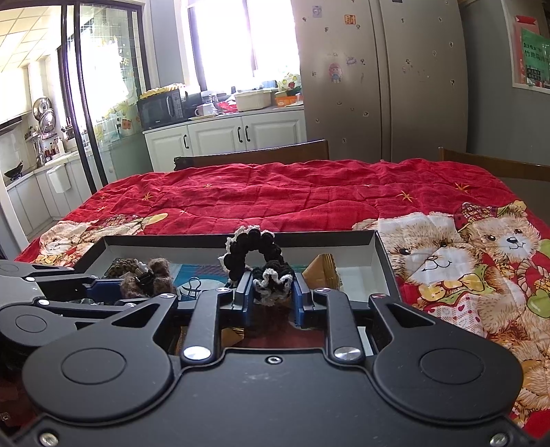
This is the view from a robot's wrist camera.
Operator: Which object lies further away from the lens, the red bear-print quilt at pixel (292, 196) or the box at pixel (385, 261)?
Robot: the red bear-print quilt
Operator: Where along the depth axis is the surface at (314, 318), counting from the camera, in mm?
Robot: 92 mm
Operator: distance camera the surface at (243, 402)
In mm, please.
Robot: 41 mm
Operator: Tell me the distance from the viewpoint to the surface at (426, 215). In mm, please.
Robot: 285 mm
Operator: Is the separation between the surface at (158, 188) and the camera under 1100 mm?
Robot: yes
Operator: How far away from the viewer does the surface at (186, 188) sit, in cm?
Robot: 48.3 cm
